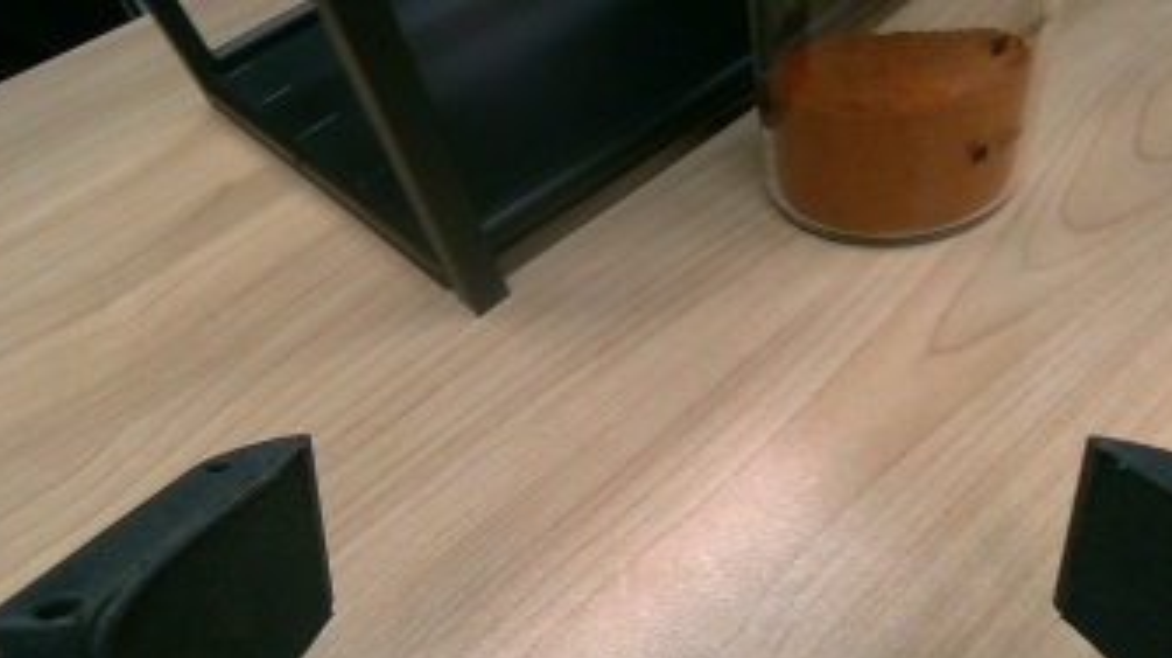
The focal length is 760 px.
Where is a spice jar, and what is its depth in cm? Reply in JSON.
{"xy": [893, 78], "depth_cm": 15.7}
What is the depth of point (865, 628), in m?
0.129
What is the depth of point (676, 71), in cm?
24.2
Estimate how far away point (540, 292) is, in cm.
20.5
